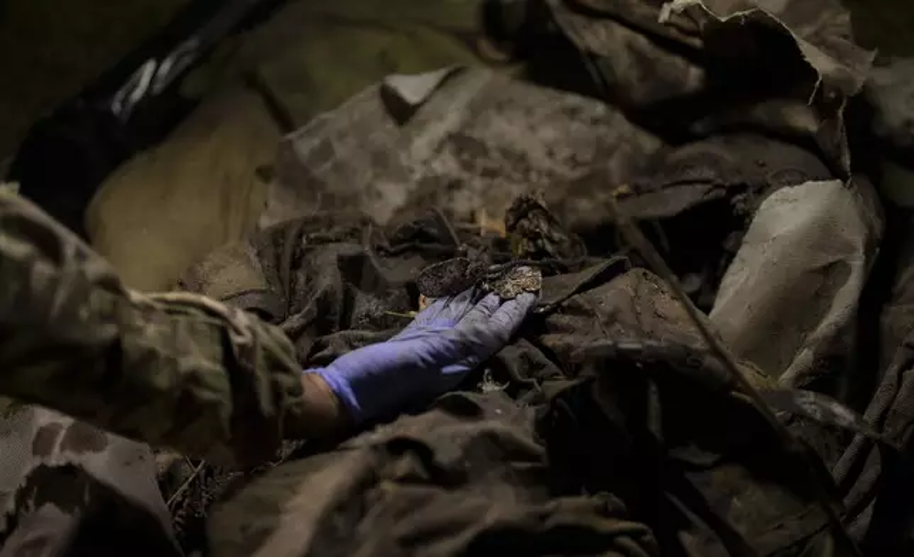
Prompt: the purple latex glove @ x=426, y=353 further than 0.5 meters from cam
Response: yes

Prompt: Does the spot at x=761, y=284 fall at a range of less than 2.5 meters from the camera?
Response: yes

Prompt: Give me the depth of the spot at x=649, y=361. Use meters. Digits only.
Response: 1.2

